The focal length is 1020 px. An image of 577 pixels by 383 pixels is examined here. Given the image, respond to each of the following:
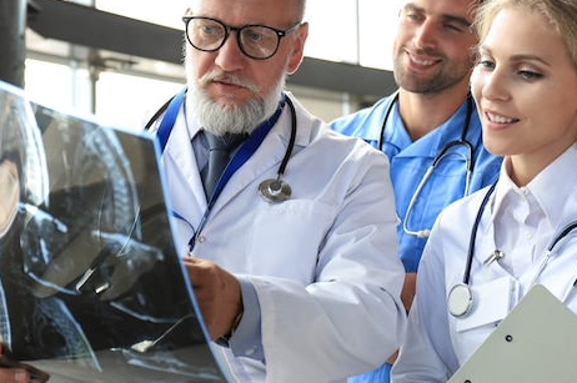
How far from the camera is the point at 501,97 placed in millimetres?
1573

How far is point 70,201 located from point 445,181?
49.2 inches

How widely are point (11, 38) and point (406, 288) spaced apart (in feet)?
10.4

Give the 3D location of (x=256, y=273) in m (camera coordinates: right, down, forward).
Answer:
(-0.05, 0.12, 1.52)

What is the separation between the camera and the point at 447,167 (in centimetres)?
220

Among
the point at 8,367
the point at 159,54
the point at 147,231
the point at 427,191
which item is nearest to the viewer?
the point at 147,231

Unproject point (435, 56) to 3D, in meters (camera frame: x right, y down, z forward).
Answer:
(0.33, -0.30, 2.27)

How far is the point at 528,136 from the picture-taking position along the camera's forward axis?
159cm

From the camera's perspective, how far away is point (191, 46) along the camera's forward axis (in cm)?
158

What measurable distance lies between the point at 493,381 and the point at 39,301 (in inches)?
24.7

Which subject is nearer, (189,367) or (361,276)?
(189,367)

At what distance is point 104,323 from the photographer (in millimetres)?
1091

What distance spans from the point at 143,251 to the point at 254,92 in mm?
615

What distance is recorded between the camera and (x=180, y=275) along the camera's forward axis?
996 mm

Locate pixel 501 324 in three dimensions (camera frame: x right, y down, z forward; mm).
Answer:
(288, 181, 1378)

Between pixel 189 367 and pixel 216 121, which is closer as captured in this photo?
pixel 189 367

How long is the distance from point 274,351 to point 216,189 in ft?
1.24

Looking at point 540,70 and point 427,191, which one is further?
point 427,191

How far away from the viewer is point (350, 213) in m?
1.54

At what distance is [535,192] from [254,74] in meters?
0.48

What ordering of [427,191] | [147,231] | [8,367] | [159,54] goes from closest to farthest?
[147,231]
[8,367]
[427,191]
[159,54]

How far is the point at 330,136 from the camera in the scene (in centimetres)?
167

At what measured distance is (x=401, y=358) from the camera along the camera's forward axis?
165 cm
